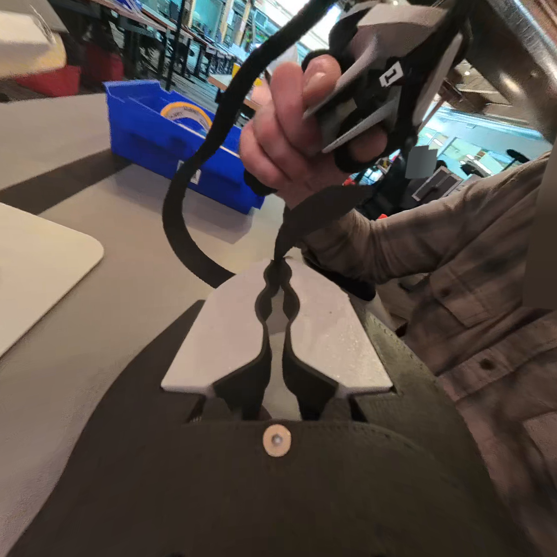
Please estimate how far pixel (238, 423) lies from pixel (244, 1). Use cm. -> About 741.2 cm.
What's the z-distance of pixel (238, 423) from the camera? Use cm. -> 5.2 cm.
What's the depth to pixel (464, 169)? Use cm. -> Estimated at 346.6 cm.
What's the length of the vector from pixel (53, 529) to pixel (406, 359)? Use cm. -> They're about 8.6 cm apart.
